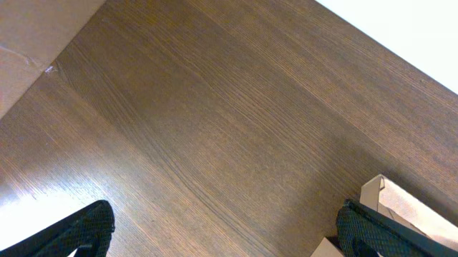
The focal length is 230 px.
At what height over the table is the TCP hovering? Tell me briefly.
The fingertips are 31.2 centimeters off the table.
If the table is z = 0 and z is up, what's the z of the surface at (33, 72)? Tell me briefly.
Measured up from the table, the surface at (33, 72) is at 1.6 centimeters.
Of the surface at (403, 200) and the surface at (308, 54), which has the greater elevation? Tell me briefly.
Of the surface at (403, 200) and the surface at (308, 54), the surface at (403, 200) is higher.
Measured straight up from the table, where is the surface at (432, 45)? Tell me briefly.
The surface at (432, 45) is 5.3 centimeters above the table.
